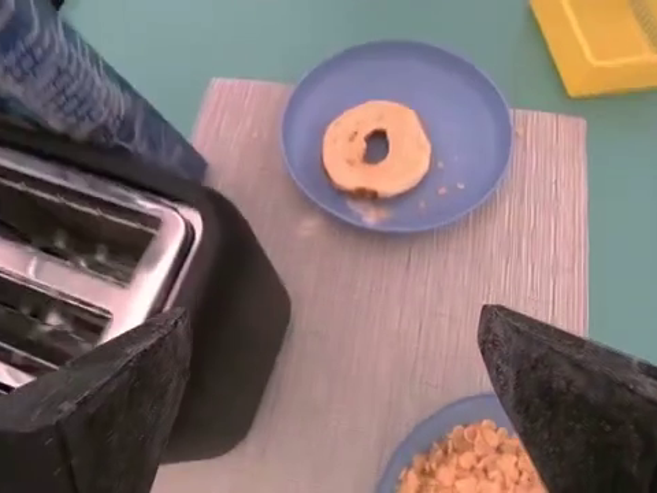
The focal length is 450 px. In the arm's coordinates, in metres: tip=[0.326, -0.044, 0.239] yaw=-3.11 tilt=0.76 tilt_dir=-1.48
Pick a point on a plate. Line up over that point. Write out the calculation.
Plate: pixel (407, 73)
Spot straight below the gripper: (337, 403)
Offset right in the image ≈ 0.074 m
Offset up in the image ≈ 0.292 m
Image right, in the arm's axes = (cos(yaw), sin(yaw)) = (cos(-3.11), sin(-3.11)) = (-1.000, -0.032)
Image up, in the arm's axes = (-sin(yaw), cos(yaw)) = (0.032, -1.000)
Move = offset right * image right + offset up * image up = 0.074 * (-1.000, -0.032) + 0.292 * (0.032, -1.000) = (-0.065, -0.294) m
Target = tip + move = (0.326, -0.044) + (-0.065, -0.294) = (0.261, -0.338) m
Distance to move = sqrt((-0.065)^2 + (-0.294)^2) = 0.301 m
Lined up to begin with (within 0.02 m)? 0.301 >= 0.02, so no
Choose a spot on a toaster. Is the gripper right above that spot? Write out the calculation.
Toaster: pixel (91, 219)
Spot straight below the gripper: (337, 403)
Offset right in the image ≈ -0.129 m
Offset up in the image ≈ 0.081 m
Image right, in the arm's axes = (cos(yaw), sin(yaw)) = (cos(-3.11), sin(-3.11)) = (-1.000, -0.032)
Image up, in the arm's axes = (-sin(yaw), cos(yaw)) = (0.032, -1.000)
Move = offset right * image right + offset up * image up = -0.129 * (-1.000, -0.032) + 0.081 * (0.032, -1.000) = (0.132, -0.077) m
Target = tip + move = (0.326, -0.044) + (0.132, -0.077) = (0.458, -0.121) m
Distance to move = sqrt(0.132^2 + (-0.077)^2) = 0.153 m
Lined up (within 0.02 m)? 0.153 >= 0.02, so no
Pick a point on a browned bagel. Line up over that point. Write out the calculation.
Browned bagel: pixel (377, 180)
Spot straight below the gripper: (337, 403)
Offset right in the image ≈ 0.037 m
Offset up in the image ≈ 0.171 m
Image right, in the arm's axes = (cos(yaw), sin(yaw)) = (cos(-3.11), sin(-3.11)) = (-1.000, -0.032)
Image up, in the arm's axes = (-sin(yaw), cos(yaw)) = (0.032, -1.000)
Move = offset right * image right + offset up * image up = 0.037 * (-1.000, -0.032) + 0.171 * (0.032, -1.000) = (-0.032, -0.172) m
Target = tip + move = (0.326, -0.044) + (-0.032, -0.172) = (0.294, -0.216) m
Distance to move = sqrt((-0.032)^2 + (-0.172)^2) = 0.175 m
Lined up to begin with (within 0.02 m)? 0.175 >= 0.02, so no
